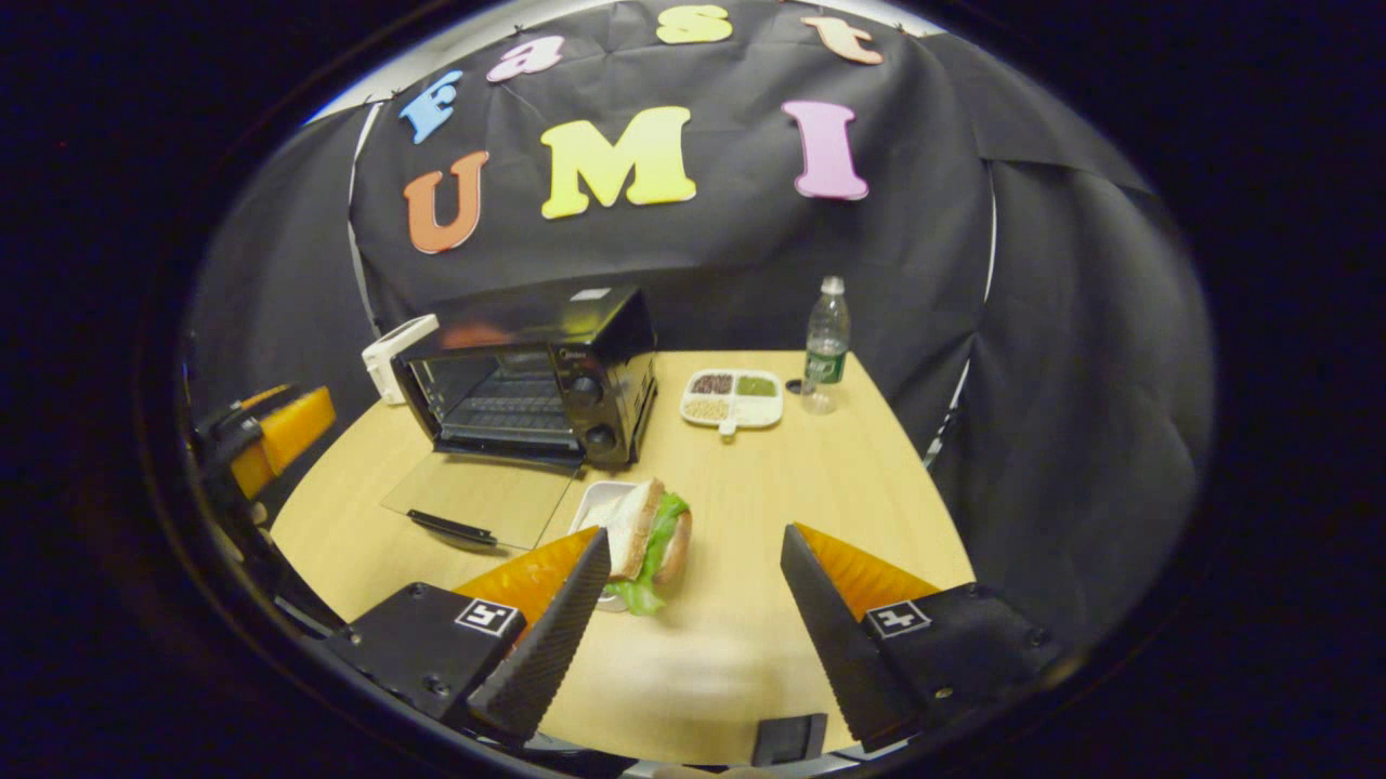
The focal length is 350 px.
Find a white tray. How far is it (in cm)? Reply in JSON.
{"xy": [753, 409], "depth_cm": 51.7}
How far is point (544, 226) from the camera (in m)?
0.63
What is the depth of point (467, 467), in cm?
45.1
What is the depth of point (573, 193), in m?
0.60
